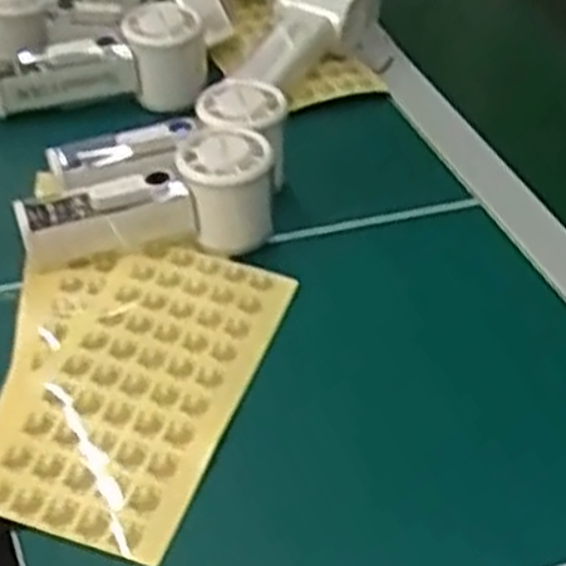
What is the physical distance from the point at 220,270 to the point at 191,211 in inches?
1.56

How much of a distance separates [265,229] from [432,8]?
635mm

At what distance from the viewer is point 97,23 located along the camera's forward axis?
0.78 meters

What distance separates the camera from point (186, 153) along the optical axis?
601 millimetres

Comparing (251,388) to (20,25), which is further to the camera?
(20,25)

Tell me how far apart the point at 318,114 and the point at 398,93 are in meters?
0.07

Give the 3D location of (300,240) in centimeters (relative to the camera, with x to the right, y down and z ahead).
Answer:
(1.1, -2.7, 65.3)

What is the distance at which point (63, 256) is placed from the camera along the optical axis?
0.59 meters

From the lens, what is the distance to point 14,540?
45.9 centimetres

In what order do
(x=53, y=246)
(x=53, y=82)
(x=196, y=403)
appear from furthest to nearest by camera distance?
(x=53, y=82) > (x=53, y=246) > (x=196, y=403)

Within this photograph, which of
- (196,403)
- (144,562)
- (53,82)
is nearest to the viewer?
(144,562)

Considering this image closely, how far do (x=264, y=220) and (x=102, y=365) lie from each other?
146 mm

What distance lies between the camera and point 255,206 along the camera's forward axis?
0.61 m

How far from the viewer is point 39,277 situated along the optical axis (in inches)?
23.26

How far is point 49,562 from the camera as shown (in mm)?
446

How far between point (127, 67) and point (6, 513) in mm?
377

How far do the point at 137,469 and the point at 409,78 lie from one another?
1.517 ft

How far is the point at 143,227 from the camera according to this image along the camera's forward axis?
0.61 metres

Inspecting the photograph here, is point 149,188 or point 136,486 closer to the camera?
point 136,486

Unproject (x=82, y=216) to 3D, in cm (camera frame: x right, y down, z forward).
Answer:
(-11.8, -3.8, 59.0)

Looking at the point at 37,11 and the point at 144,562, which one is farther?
the point at 37,11

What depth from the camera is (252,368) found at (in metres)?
0.55

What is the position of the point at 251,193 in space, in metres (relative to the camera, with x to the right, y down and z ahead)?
(-0.019, -0.052, 0.602)
